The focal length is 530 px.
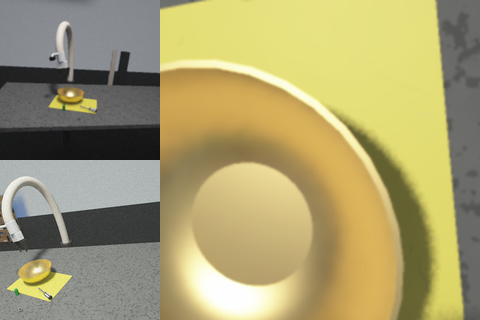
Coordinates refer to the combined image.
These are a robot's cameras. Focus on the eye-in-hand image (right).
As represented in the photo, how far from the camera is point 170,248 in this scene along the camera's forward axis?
0.330 metres

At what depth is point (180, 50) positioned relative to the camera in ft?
1.050

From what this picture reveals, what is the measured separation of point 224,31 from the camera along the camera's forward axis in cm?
31.3

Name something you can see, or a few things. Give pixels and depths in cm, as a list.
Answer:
- bowl [219,248]: 32.9 cm

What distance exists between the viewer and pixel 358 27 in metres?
0.296
